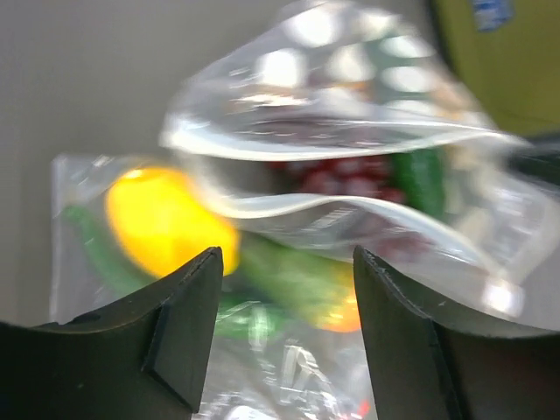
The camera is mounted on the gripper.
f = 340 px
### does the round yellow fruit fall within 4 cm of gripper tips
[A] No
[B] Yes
[A] No

